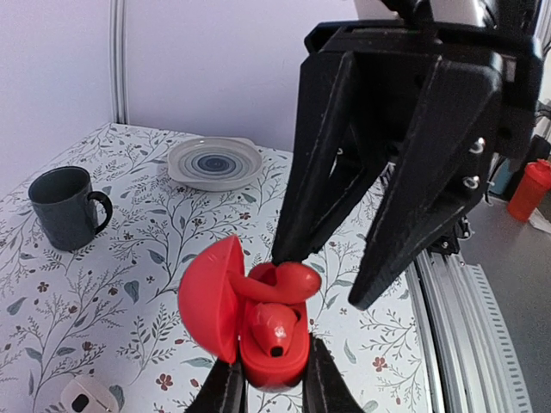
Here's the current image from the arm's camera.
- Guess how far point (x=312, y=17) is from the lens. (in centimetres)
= 53.5
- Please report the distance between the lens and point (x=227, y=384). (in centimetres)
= 6.7
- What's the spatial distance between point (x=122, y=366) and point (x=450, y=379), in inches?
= 14.3
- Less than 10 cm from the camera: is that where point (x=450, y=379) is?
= No
